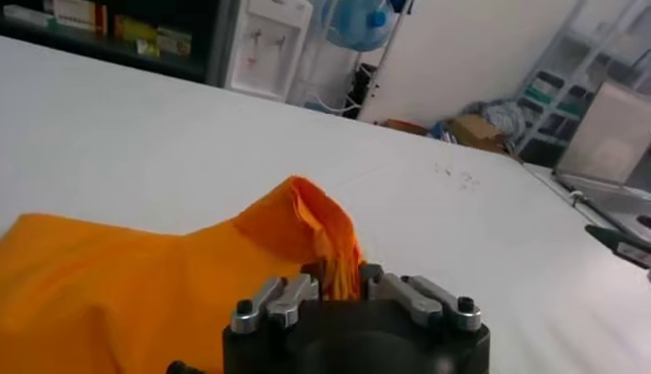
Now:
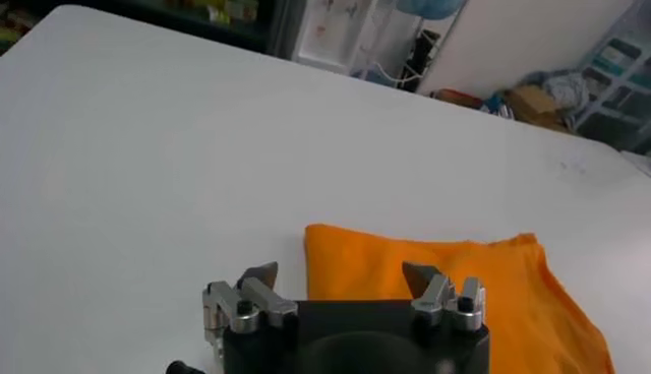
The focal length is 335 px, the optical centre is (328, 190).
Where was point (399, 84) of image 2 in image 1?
[339, 114]
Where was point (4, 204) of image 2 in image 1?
out of view
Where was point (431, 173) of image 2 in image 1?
[270, 174]
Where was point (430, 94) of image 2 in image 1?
[375, 122]
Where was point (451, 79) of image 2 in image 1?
[394, 110]
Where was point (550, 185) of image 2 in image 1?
[422, 189]
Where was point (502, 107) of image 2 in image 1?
[445, 134]
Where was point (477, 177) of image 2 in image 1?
[330, 179]
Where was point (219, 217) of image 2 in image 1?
out of view
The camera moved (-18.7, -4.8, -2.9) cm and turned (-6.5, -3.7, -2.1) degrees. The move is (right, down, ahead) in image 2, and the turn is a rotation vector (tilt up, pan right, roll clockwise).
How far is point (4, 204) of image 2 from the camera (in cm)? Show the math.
In image 1: out of view, so can't triangulate
Estimated depth: about 22.9 cm
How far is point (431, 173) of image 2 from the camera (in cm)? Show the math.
In image 1: (270, 174)
Lens distortion: small
Without the rotation = (270, 174) rotated by (6.5, 3.7, 2.1) degrees = (293, 134)
Shift in x = 293 - 431 = -138 px
Pixels from centre = 293 - 328 = -35 px
Depth = (focal length * move right - pixels from centre * move ahead) / shift = (335 * (-18.7) - (-35) * (-2.9)) / (-138) = (-6264.5 - 101.5) / (-138) = -6366 / (-138) = 46.1 cm
